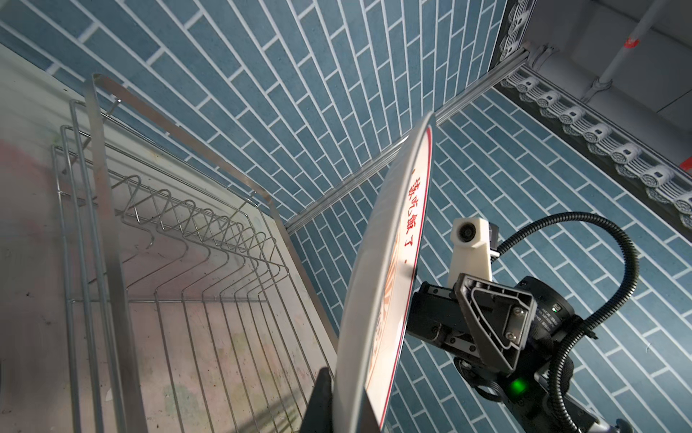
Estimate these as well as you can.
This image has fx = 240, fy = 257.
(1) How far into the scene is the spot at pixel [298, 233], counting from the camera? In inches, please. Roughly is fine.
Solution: 35 inches
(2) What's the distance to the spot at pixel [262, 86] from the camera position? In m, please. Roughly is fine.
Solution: 0.49 meters
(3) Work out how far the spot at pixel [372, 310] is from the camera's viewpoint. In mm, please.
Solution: 63 millimeters
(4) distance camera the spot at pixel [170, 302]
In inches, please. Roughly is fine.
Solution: 12 inches
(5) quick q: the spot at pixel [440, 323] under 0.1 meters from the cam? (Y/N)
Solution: N
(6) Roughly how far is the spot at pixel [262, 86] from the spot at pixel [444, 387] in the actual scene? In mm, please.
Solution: 802 millimeters
